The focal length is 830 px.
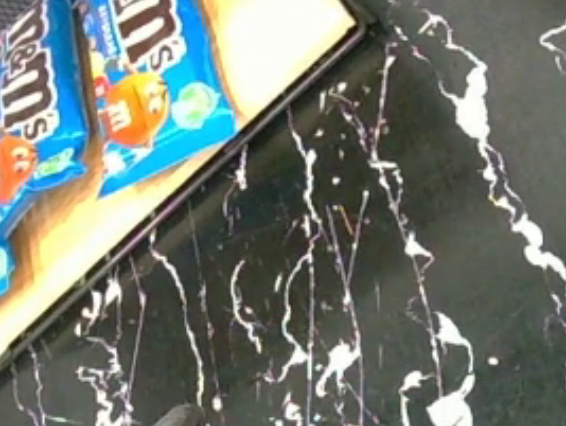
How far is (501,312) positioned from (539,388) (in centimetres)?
2.8

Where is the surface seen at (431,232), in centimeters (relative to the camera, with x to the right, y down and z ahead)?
(5.1, 0.7, 28.7)

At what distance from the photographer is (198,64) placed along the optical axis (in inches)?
13.40

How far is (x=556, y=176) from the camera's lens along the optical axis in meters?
0.267

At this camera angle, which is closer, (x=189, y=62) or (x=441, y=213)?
(x=441, y=213)

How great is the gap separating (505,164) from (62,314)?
0.213 m

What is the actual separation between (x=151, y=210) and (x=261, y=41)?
3.28 inches

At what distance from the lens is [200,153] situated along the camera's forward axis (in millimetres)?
348

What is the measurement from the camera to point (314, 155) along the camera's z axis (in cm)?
32.9

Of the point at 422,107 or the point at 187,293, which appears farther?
the point at 187,293

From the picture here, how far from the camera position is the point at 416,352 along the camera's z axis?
0.273 metres

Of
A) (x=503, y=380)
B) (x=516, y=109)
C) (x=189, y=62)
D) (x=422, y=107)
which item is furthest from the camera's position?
(x=189, y=62)

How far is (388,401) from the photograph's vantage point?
0.273 meters

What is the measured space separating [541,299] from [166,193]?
16.6 cm

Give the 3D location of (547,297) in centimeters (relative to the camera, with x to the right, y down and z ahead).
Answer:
(8.3, 2.6, 25.4)

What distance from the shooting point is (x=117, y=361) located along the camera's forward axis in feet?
1.157

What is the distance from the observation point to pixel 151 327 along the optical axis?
347mm

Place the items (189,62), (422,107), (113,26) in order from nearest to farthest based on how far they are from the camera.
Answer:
(422,107) < (189,62) < (113,26)

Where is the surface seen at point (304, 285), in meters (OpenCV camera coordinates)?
(0.008, 0.027, 0.310)

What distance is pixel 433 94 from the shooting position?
1.005 ft

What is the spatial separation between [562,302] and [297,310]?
99 mm

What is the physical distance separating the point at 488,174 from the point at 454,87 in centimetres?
3.8
